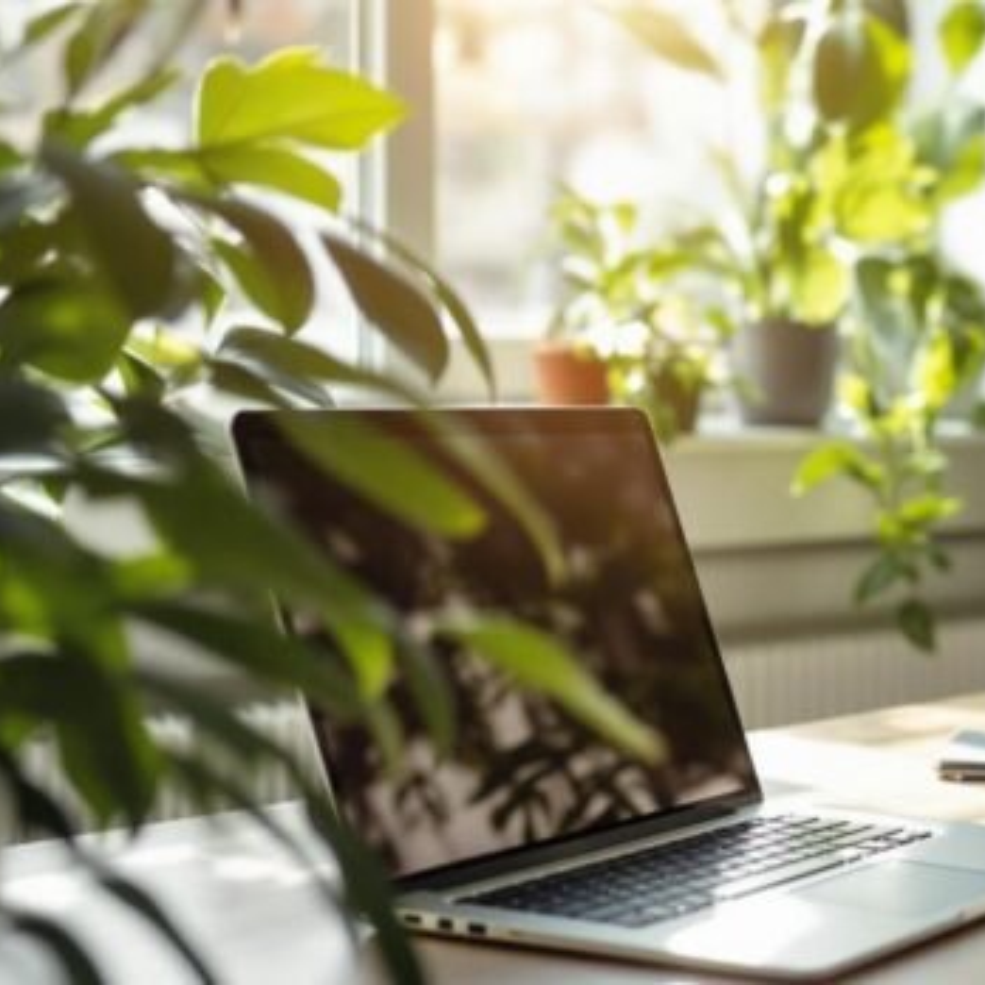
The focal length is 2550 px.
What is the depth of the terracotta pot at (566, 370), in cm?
326.8
